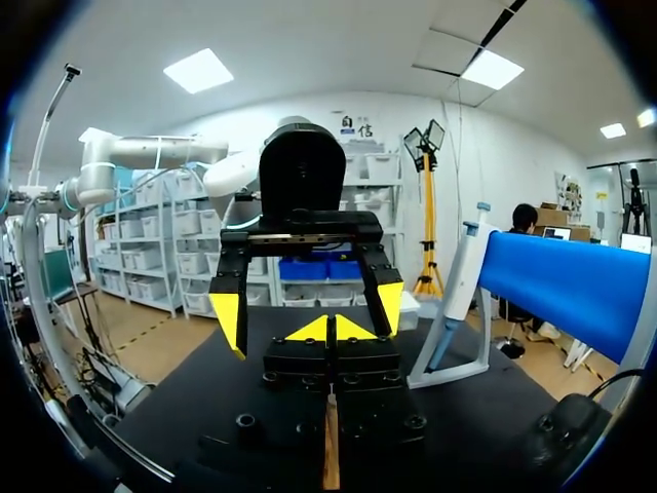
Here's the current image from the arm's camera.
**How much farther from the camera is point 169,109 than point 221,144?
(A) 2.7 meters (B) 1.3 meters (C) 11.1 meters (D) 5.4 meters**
(B) 1.3 meters

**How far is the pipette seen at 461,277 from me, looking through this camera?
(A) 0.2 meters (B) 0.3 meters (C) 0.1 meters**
(A) 0.2 meters

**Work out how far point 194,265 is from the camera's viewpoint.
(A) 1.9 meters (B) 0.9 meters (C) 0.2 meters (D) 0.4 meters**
(A) 1.9 meters

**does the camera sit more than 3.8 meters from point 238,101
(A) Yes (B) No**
(B) No

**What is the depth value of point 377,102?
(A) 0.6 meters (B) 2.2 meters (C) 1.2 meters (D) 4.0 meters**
(B) 2.2 meters

